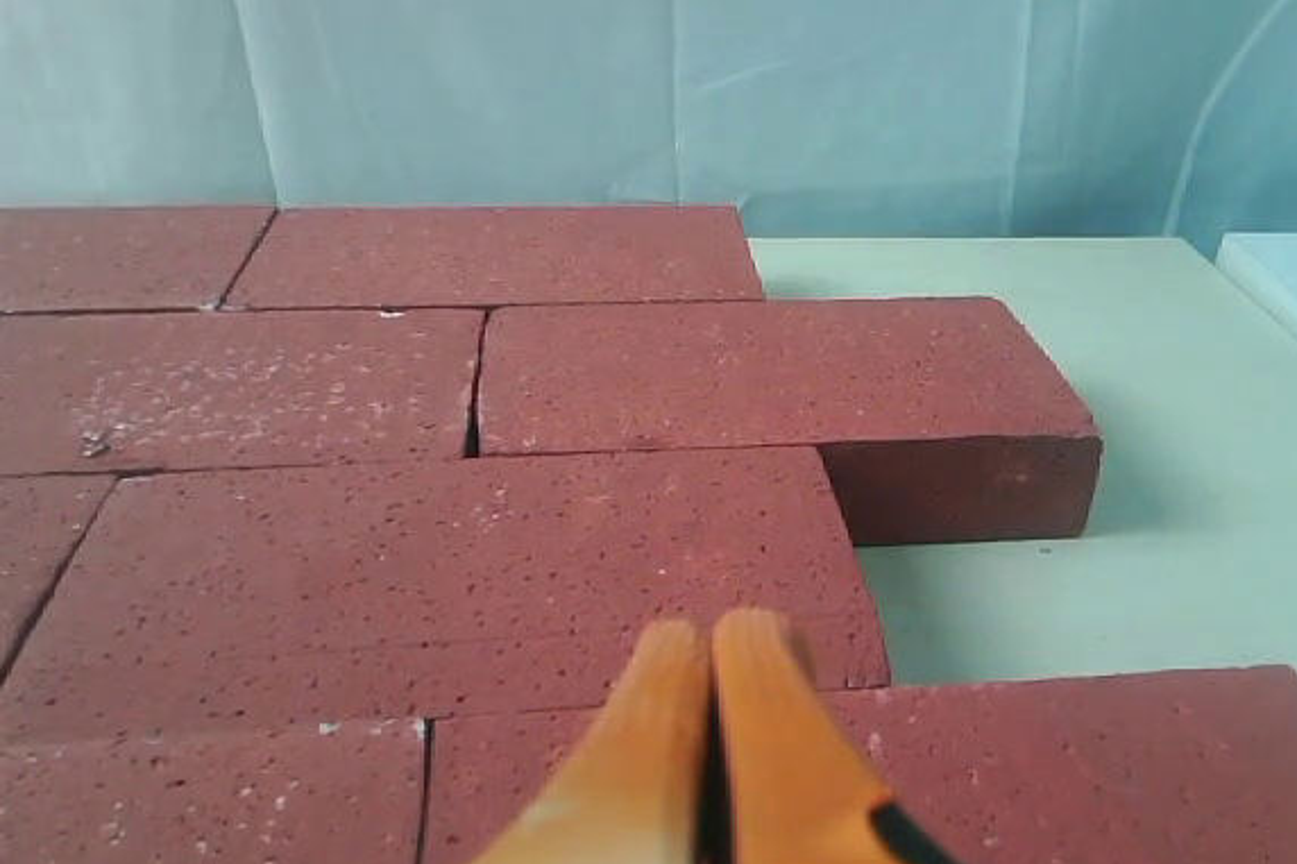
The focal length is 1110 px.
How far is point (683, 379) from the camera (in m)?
0.443
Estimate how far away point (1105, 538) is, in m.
0.448
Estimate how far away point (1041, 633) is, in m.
0.400
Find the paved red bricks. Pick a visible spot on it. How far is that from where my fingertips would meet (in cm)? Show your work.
Where the fingertips would meet: at (718, 700), depth ~ 12.0 cm
Paved red bricks: at (452, 565), depth ~ 34.1 cm
Forward = object depth - fingertip depth = 34.1 - 12.0 = 22.1 cm
Right of the fingertips ~ -8.2 cm
Down from the fingertips ~ 1.8 cm
Straight-line distance = sqrt(forward**2 + right**2 + down**2) = sqrt(22.1**2 + (-8.2)**2 + 1.8**2) = 23.6 cm
